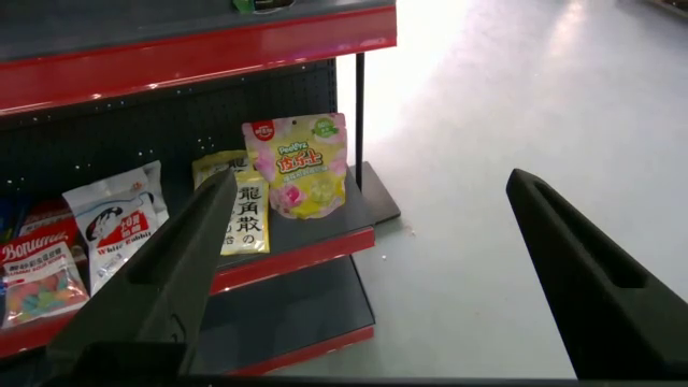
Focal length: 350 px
1. The point at (x=630, y=92) — depth, in metres? No need to be exact. Leave out the unit.
2.0
2. What's the straight distance from the point at (x=230, y=245) over to the point at (x=525, y=288), in metres? No need to be exact. Leave out the unit.
1.0
3. I want the one farther from the camera, the point at (x=230, y=245) or the point at (x=636, y=149).
point at (x=636, y=149)
4. how far between the point at (x=396, y=174) and the point at (x=636, y=149)
(Unit: metres) No need to be exact. Leave out the unit.
1.2
5. Which one is farther, camera-wise: the point at (x=213, y=157) or the point at (x=396, y=174)?
point at (x=396, y=174)
6. Depth check: which is nearer the camera, the point at (x=243, y=19) or the point at (x=525, y=288)?
point at (x=243, y=19)
7. What's the length of the vector from the point at (x=243, y=19) to the point at (x=630, y=92), in metres? No need to be exact. Leave out the unit.
2.4
